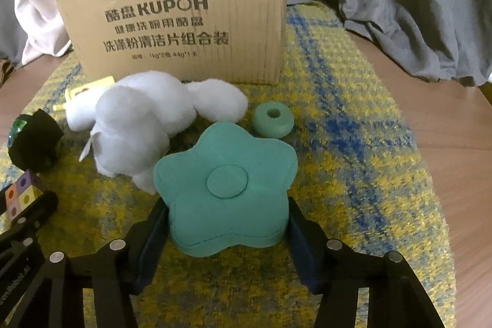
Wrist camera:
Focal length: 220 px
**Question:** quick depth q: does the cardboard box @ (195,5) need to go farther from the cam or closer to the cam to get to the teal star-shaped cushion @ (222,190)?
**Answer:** Closer.

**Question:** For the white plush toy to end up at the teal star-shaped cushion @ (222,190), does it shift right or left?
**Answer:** Right.

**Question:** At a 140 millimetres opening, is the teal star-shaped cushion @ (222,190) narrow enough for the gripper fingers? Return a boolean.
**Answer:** True

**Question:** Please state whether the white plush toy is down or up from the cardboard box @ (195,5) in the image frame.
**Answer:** Down.

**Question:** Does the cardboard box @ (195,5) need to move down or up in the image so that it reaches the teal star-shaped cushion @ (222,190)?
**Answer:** Down.

